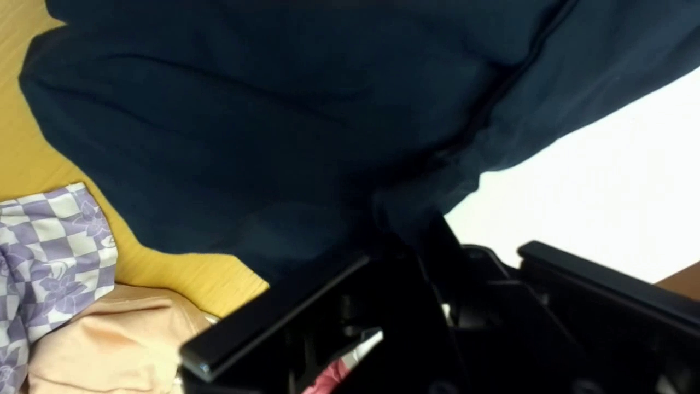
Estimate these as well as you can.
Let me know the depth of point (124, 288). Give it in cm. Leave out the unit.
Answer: 29.7
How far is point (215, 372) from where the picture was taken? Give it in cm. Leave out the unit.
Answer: 8.0
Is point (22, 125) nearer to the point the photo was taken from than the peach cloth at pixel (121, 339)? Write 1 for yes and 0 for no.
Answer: 1
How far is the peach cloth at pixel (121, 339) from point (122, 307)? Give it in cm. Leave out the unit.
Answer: 2.2
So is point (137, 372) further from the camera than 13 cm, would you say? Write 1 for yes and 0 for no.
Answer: 1
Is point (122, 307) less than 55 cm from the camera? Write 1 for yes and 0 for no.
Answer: 1
